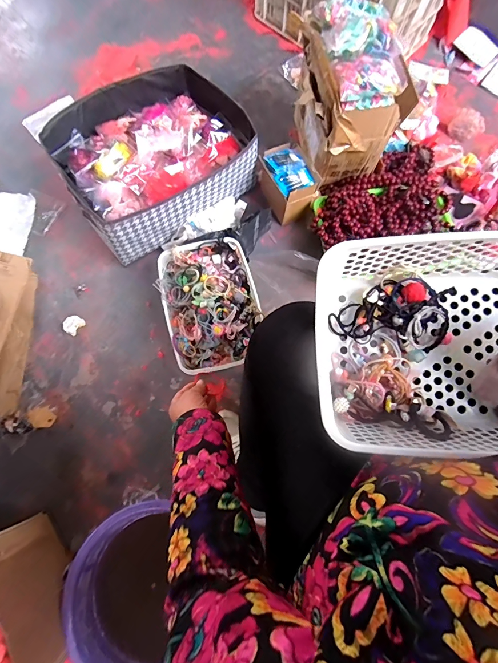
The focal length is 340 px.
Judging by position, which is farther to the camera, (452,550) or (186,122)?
(186,122)

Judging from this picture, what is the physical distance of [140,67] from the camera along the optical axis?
110.4cm

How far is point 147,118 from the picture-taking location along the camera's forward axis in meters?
0.864

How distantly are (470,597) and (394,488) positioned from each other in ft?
0.261

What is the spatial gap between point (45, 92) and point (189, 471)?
1.308 meters

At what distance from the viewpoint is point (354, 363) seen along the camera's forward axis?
0.383m

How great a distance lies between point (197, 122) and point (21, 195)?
1.659 feet

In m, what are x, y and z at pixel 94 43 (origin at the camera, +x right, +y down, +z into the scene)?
(-0.523, -0.978, 1.161)

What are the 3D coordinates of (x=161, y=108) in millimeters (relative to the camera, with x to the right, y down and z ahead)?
(-226, -576, 885)

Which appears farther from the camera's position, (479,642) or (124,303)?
(124,303)

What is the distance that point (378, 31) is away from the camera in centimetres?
67.8

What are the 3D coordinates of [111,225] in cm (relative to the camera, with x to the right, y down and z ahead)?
(-28.5, -21.9, 71.0)

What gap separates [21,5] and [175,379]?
1.479 m

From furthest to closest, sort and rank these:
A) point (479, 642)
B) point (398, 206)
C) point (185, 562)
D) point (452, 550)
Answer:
point (398, 206) → point (185, 562) → point (452, 550) → point (479, 642)

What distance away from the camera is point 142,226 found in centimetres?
75.3

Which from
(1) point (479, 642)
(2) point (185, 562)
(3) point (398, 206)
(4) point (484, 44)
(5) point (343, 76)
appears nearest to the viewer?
(1) point (479, 642)

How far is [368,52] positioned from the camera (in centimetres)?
69.2

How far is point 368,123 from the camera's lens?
73.8 cm

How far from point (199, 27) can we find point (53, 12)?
1.723ft

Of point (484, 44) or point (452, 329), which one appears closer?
point (452, 329)

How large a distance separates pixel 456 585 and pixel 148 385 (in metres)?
0.707

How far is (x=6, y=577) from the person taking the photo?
523mm

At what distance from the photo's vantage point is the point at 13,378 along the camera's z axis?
2.527ft
